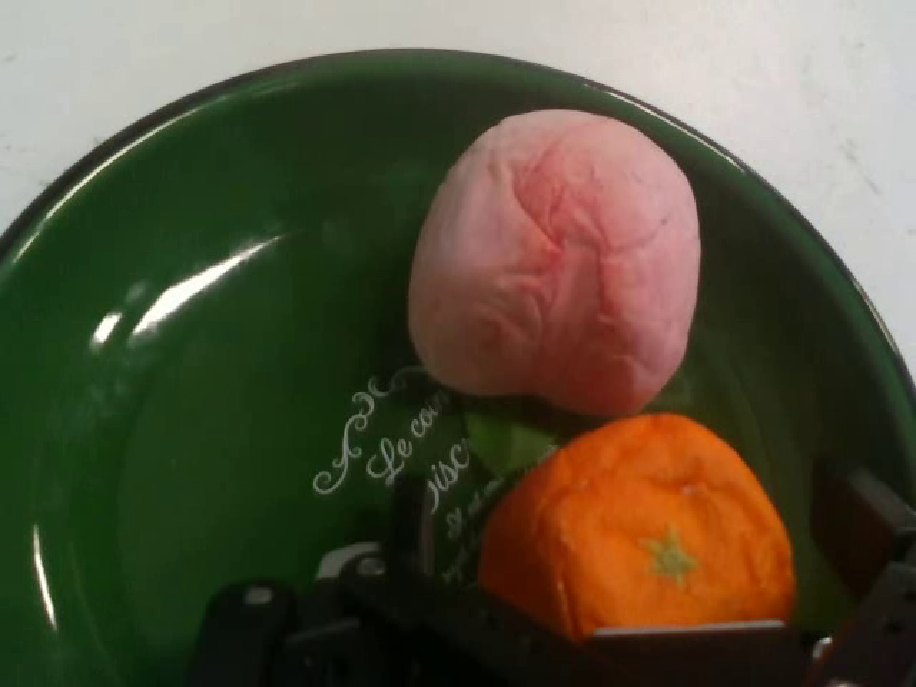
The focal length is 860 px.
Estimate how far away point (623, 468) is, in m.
0.17
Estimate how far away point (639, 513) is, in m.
0.17
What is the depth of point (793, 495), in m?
0.21
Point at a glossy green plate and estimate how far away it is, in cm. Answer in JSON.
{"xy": [218, 404], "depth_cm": 21.3}
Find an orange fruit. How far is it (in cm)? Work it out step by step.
Pixel: (644, 525)
Edge pixels: (485, 538), (775, 511)
Span in pixels = √((775 − 485)² + (538 − 511)²) = 291 px
Actual span ≈ 6.1 cm
Depth = focal length × actual span / span in pixels = 860 × 6.1 / 291 = 18.0 cm
